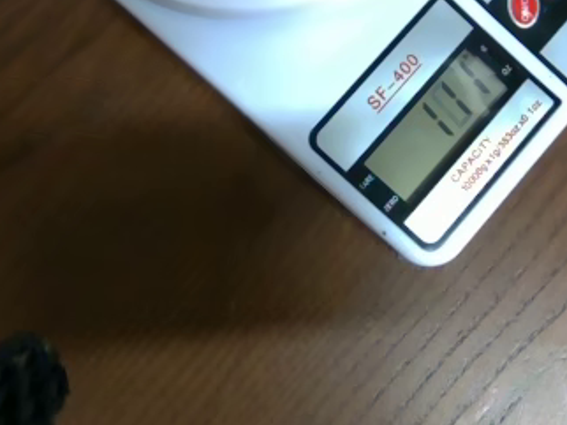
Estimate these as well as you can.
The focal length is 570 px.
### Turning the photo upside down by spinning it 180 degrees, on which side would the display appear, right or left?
left

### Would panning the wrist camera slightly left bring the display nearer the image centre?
no

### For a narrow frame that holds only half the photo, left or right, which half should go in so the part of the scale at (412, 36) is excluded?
left

